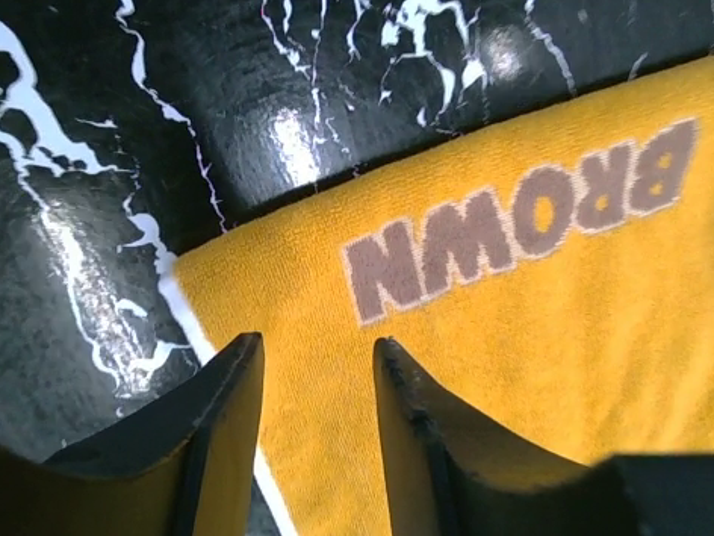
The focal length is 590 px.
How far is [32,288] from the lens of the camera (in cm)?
19.1

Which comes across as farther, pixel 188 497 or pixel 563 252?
pixel 563 252

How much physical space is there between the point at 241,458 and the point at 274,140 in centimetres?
11.9

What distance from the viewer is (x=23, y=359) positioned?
0.20 m

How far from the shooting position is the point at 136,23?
0.18m

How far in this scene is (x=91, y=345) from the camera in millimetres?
202

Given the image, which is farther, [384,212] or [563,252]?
[563,252]

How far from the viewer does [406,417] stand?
0.10 meters

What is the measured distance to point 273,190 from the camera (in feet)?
0.67

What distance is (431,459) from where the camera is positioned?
2.99 inches

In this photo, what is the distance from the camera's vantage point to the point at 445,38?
207 millimetres

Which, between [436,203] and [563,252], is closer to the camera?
[436,203]

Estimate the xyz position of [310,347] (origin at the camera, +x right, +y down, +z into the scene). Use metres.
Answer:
(-0.017, 0.029, 0.215)

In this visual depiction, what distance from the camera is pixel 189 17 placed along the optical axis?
181 mm

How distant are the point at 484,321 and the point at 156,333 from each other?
126 mm

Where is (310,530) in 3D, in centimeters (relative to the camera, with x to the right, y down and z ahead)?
(-2.0, 11.1, 24.6)

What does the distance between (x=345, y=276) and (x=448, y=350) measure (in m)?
0.06

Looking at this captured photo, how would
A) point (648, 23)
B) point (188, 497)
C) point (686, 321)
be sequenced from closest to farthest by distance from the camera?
point (188, 497)
point (648, 23)
point (686, 321)

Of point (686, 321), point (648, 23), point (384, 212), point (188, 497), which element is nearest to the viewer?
point (188, 497)

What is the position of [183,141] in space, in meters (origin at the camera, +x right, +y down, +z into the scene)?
(-0.057, -0.042, 0.191)

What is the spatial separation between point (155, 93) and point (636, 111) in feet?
0.55

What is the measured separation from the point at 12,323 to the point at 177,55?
105mm

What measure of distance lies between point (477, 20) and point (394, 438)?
0.16 metres
